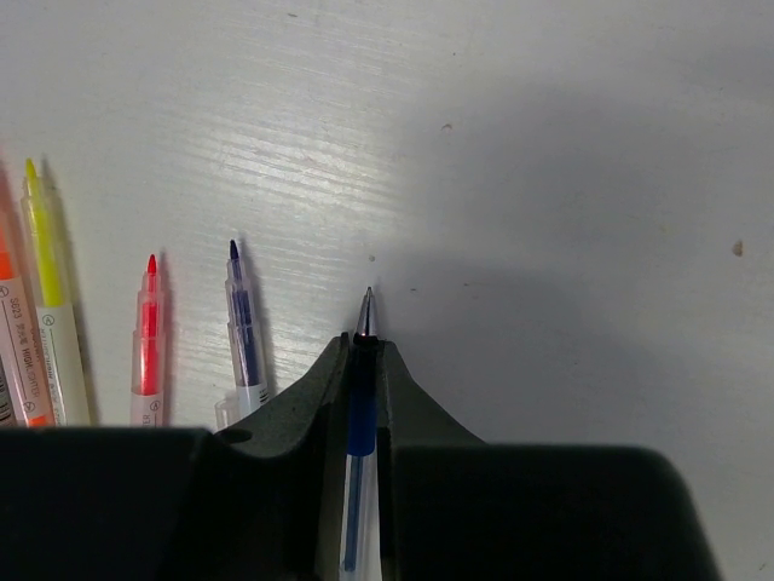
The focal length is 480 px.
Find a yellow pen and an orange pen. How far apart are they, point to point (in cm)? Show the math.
Yellow pen: pixel (39, 208), depth ≈ 14.7 cm
Orange pen: pixel (19, 350), depth ≈ 15.9 cm
Difference across the image ≈ 4.8 cm
Depth difference = 15.9 - 14.7 = 1.2 cm
Straight-line distance = √(difference across the image² + depth difference²) = √(4.8² + 1.2²) = 4.9 cm
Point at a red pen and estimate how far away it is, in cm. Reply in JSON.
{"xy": [149, 333], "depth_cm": 15.2}
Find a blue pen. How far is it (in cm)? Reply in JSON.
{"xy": [243, 321], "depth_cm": 14.9}
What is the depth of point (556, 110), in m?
0.132
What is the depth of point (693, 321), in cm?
14.2
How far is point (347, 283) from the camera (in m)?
0.148
